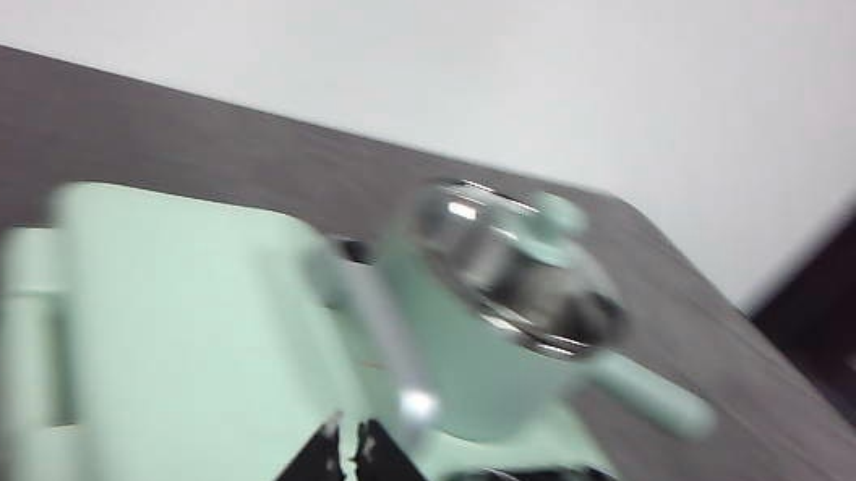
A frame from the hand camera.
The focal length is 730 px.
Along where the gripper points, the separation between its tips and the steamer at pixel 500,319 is 25.4 centimetres.
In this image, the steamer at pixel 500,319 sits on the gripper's right.
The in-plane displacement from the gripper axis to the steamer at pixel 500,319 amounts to 7.9 centimetres right and 9.2 centimetres down.
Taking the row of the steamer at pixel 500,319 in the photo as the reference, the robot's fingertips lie below it.
